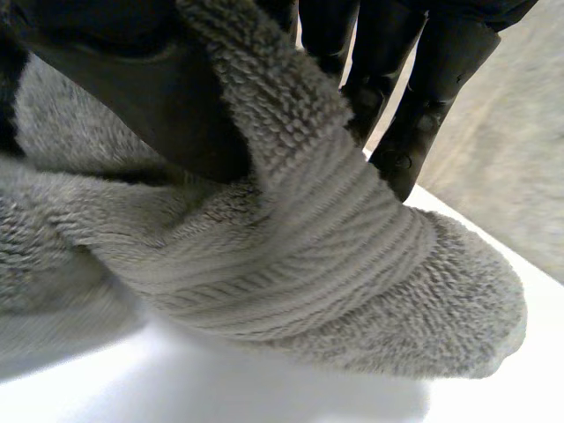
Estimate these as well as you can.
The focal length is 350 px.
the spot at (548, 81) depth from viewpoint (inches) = 16.8
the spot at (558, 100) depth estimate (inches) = 16.7
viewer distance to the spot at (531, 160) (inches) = 17.6
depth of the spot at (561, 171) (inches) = 16.8
